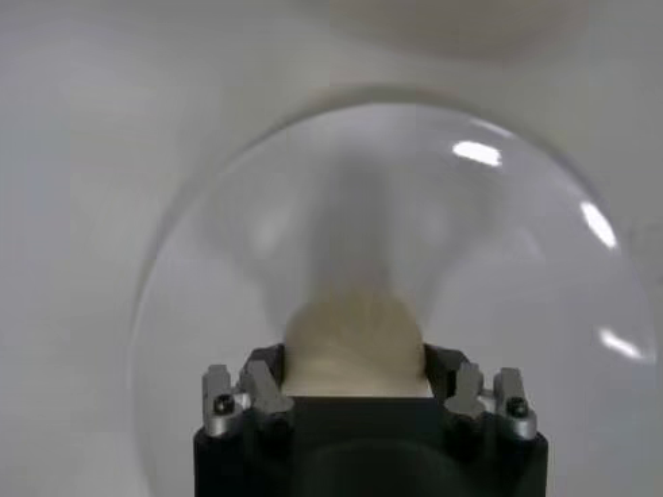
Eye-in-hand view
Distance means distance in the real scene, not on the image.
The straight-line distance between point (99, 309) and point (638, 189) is 37.0 cm.
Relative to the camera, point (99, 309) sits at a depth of 27.2 cm.
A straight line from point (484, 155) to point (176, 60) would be 20.5 cm long.
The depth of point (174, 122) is 28.2 cm.
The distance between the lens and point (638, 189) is 30.8 cm.
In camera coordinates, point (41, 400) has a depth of 26.5 cm.
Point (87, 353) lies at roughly 26.9 cm from the camera.
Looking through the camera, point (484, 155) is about 27.1 cm away.
